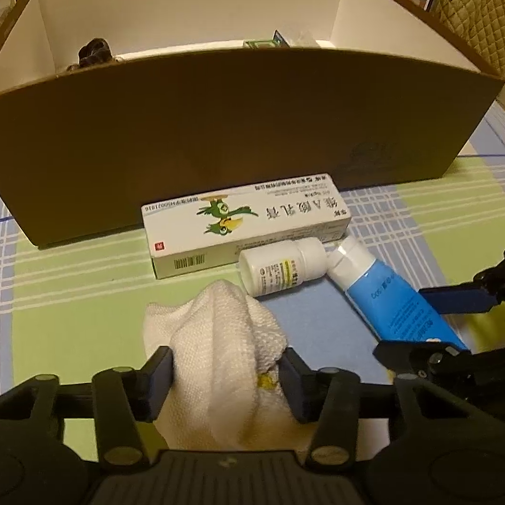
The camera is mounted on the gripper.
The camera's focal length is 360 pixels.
Ignoring how they appear in the image, which is smaller: the white medicine carton at (198,231) or the small white bottle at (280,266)?
A. the white medicine carton
B. the small white bottle
Answer: B. the small white bottle
Given that the white medicine carton at (198,231) won't move, must the small white bottle go left or right to reach it?
A. right
B. left
Answer: B. left
Taking the small white bottle as reference, does the brown box at (195,111) lie to the right or left of it in the picture?
A. right
B. left
Answer: B. left
Judging by depth from the camera, is the white cloth at (222,403) farther or closer than the small white bottle?
A. farther
B. closer
Answer: B. closer
Tell me the move, in the camera's own directions (left/right, up/down, forward/back), that brings the white cloth at (222,403) to where the brown box at (195,111) is.
A. 1.3 cm left / 12.5 cm down / 3.3 cm forward
B. 1.3 cm left / 12.5 cm up / 3.3 cm forward
Answer: B. 1.3 cm left / 12.5 cm up / 3.3 cm forward
